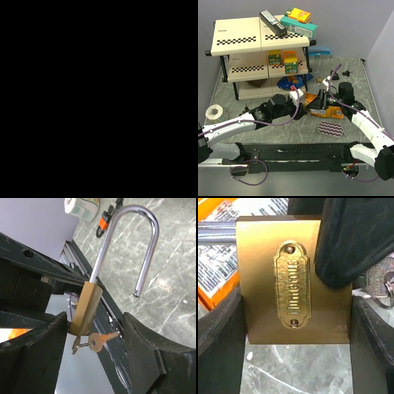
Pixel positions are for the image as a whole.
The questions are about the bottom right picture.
- depth of the spot at pixel (x=296, y=335) (mm): 144
- the brass padlock at pixel (x=291, y=281) distance to camera (mm): 132
- the spot at pixel (x=323, y=322) camera range (mm): 141
- more distant of the spot at pixel (x=339, y=241) / the spot at pixel (x=300, y=277): spot at pixel (x=300, y=277)
